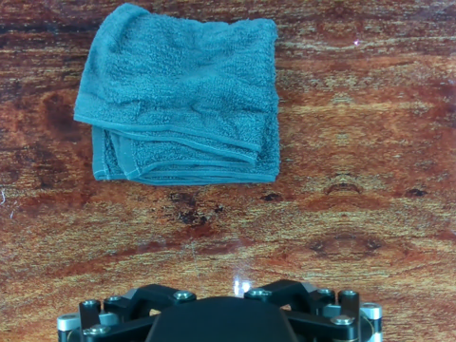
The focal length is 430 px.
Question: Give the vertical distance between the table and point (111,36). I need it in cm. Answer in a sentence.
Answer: It's 4.8 cm up.

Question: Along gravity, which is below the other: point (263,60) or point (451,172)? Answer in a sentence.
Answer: It's point (451,172).

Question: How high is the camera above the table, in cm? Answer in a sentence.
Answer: It's 44.2 cm up.

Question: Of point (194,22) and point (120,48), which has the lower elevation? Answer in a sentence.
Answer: It's point (194,22).

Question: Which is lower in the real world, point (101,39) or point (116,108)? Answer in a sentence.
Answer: It's point (116,108).

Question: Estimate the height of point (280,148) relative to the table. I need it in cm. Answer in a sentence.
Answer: It's 0.0 cm up.

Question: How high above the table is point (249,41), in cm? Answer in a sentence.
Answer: Its height is 2.9 cm.

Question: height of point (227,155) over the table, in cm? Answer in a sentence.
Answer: It's 2.2 cm up.

